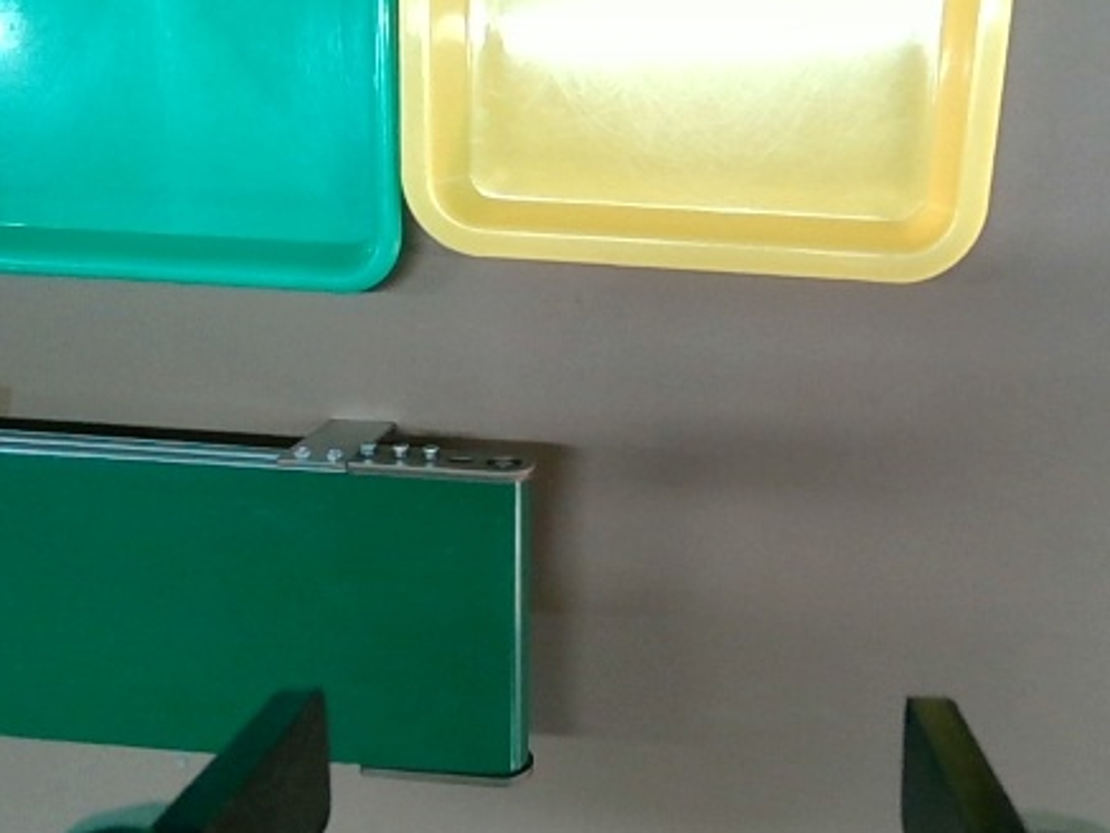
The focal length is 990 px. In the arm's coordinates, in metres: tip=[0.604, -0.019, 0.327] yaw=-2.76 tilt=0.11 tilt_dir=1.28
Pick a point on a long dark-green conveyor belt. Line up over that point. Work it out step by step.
Long dark-green conveyor belt: at (176, 600)
Going straight down, the gripper lands at: (706, 349)
Offset right in the image: about -0.247 m
Offset up in the image: about -0.108 m
Image right, in the arm's axes = (cos(yaw), sin(yaw)) = (cos(-2.76), sin(-2.76)) = (-0.928, -0.372)
Image up, in the arm's axes = (-sin(yaw), cos(yaw)) = (0.372, -0.928)
Move = offset right * image right + offset up * image up = -0.247 * (-0.928, -0.372) + (-0.108) * (0.372, -0.928) = (0.189, 0.192) m
Goal = tip + move = (0.604, -0.019) + (0.189, 0.192) = (0.793, 0.173) m
Distance to move = sqrt(0.189^2 + 0.192^2) = 0.269 m
Lined up before the move (within 0.02 m)? 0.269 >= 0.02, so no
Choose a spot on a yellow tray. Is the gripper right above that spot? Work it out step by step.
Yellow tray: at (709, 1)
Going straight down, the gripper lands at: (706, 349)
Offset right in the image: about 0.003 m
Offset up in the image: about 0.163 m
Image right, in the arm's axes = (cos(yaw), sin(yaw)) = (cos(-2.76), sin(-2.76)) = (-0.928, -0.372)
Image up, in the arm's axes = (-sin(yaw), cos(yaw)) = (0.372, -0.928)
Move = offset right * image right + offset up * image up = 0.003 * (-0.928, -0.372) + 0.163 * (0.372, -0.928) = (0.058, -0.152) m
Goal = tip + move = (0.604, -0.019) + (0.058, -0.152) = (0.662, -0.171) m
Distance to move = sqrt(0.058^2 + (-0.152)^2) = 0.163 m
Lined up (within 0.02 m)? 0.163 >= 0.02, so no
